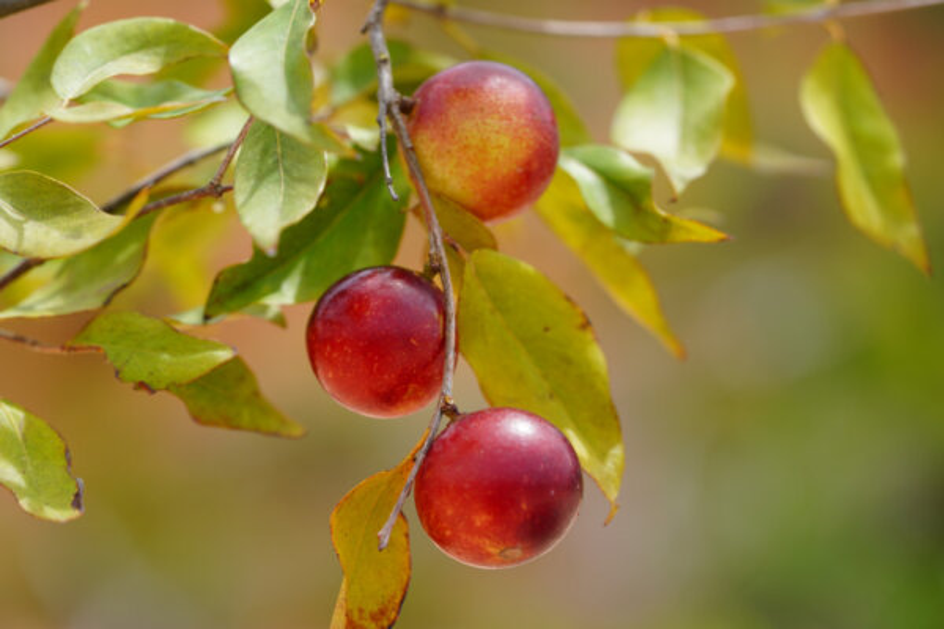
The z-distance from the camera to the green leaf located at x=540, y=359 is 0.238 m.
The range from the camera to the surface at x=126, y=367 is 0.228 m.
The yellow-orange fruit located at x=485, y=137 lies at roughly 0.231 m from the camera.
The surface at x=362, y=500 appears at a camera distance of 0.223 m.
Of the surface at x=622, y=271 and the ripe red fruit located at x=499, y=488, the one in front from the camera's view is the ripe red fruit located at x=499, y=488.
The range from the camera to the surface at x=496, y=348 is 0.236 m.
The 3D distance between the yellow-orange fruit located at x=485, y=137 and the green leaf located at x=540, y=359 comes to 0.036 m.
